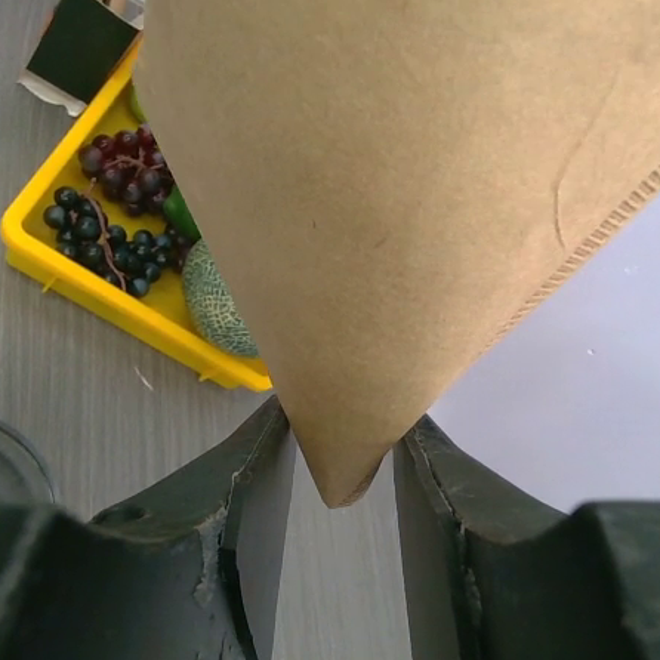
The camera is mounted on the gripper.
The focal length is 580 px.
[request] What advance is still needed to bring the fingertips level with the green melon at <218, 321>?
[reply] 215 mm
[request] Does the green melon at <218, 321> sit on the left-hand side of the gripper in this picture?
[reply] Yes
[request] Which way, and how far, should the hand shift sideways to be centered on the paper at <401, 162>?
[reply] Right 10 mm
